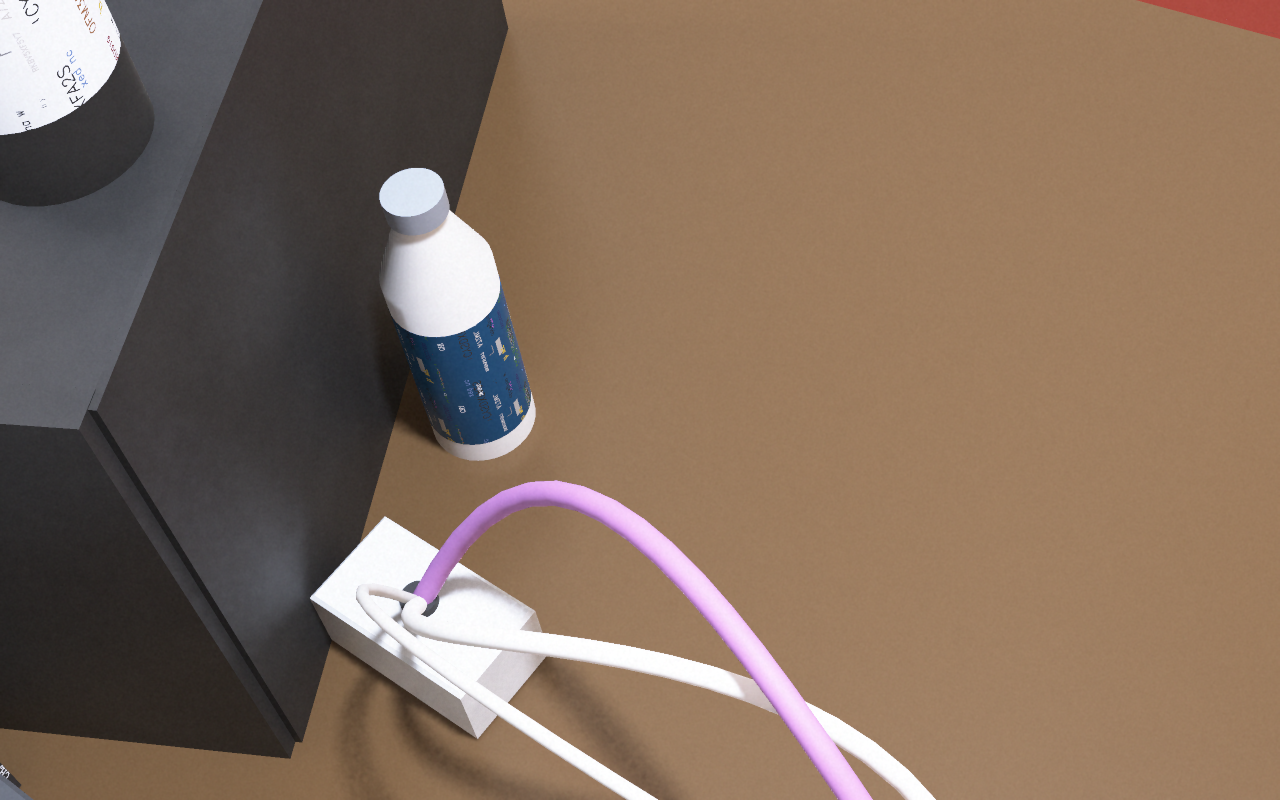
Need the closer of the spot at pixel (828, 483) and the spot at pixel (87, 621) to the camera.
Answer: The spot at pixel (87, 621).
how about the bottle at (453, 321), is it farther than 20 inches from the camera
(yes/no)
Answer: Yes.
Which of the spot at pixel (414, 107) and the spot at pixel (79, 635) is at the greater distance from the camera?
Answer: The spot at pixel (414, 107).
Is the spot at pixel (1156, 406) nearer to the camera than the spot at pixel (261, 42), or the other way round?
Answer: The spot at pixel (261, 42).
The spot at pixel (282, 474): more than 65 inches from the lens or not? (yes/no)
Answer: No.
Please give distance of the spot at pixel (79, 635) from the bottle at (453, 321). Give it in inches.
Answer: 8.7 inches.
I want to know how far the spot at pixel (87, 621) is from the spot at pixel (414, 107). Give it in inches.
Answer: 13.5 inches.
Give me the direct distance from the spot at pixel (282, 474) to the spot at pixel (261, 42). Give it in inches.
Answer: 7.6 inches.
